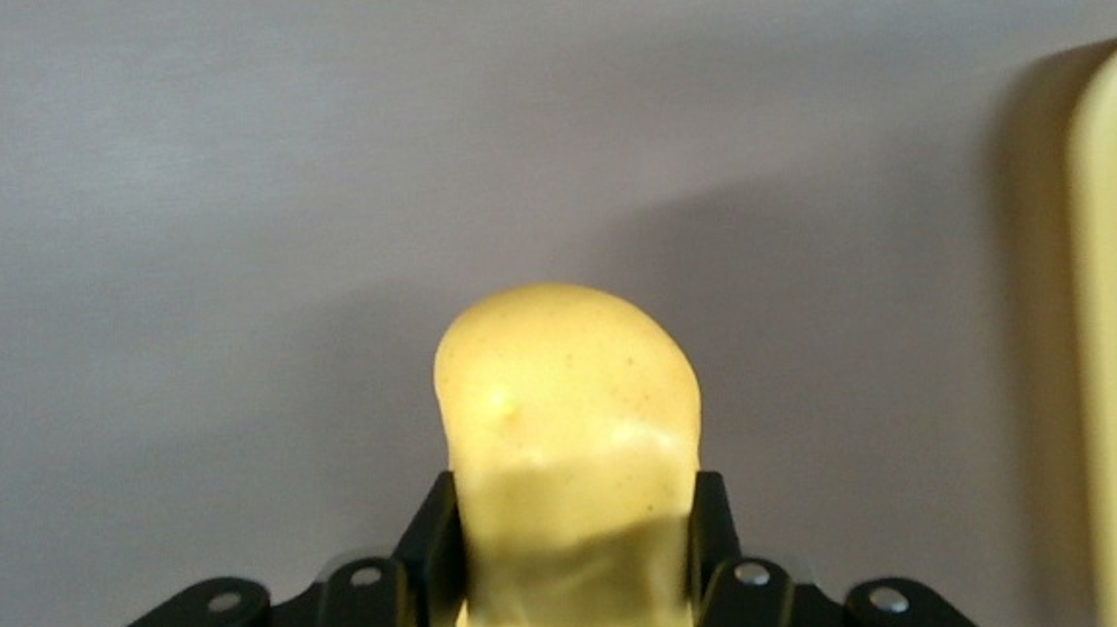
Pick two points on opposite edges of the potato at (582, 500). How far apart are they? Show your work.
True span ≈ 4.2 cm
Endpoints: (457, 500), (692, 500)
Apparent span = 692 - 457 = 235 px
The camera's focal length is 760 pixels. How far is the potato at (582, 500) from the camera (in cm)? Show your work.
Depth = focal length · true span / apparent span = 760 · 4.2 / 235 = 13.6 cm
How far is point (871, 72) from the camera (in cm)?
25.2
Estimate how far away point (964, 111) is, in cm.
26.0
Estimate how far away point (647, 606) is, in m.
0.133
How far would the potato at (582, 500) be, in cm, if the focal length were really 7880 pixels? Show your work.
Depth = focal length · true span / apparent span = 7880 · 4.2 / 235 = 140.8 cm
